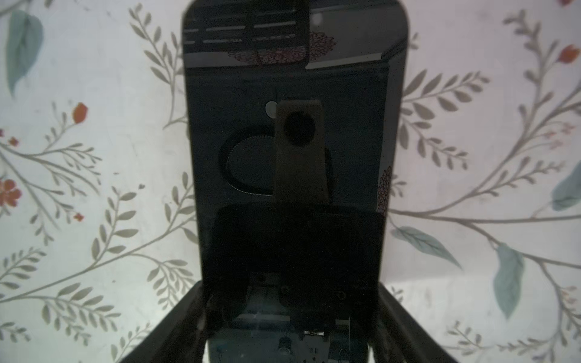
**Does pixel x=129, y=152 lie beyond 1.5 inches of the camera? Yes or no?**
yes

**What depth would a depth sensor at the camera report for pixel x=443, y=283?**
About 4.1 inches.

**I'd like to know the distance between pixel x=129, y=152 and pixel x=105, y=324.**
They're about 3.4 inches apart.

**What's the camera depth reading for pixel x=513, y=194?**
3.8 inches from the camera.

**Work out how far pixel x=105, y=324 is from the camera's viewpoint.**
4.1 inches, roughly.

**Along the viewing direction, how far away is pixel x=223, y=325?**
Looks like 3.6 inches.

